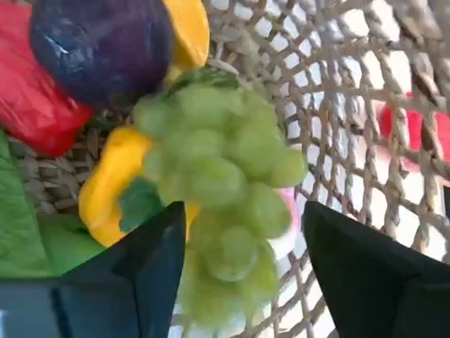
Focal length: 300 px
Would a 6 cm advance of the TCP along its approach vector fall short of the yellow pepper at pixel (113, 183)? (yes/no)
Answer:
No.
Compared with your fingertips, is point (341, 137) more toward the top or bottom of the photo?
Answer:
Top.
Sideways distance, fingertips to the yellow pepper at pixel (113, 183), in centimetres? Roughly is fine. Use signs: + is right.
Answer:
-5
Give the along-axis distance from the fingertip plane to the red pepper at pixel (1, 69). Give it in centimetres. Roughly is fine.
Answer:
4
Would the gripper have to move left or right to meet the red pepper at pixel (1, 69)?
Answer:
left
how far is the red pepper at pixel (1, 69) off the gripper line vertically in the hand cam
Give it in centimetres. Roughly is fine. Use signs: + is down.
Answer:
-5
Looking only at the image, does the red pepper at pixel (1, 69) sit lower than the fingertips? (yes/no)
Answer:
No.
